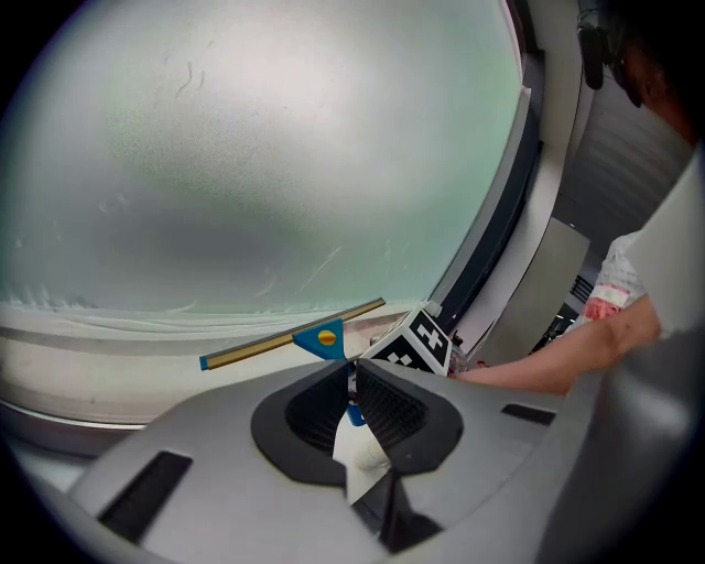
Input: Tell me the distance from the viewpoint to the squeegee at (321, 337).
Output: 24 centimetres
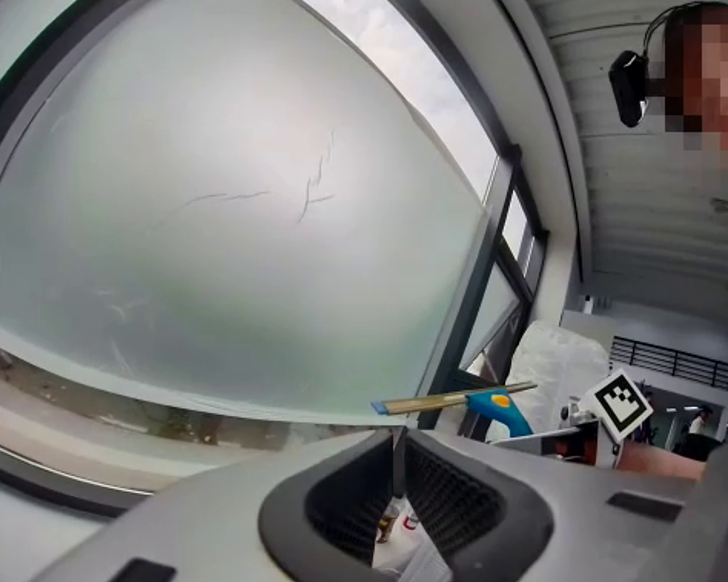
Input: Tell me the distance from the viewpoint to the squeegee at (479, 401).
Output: 26 centimetres
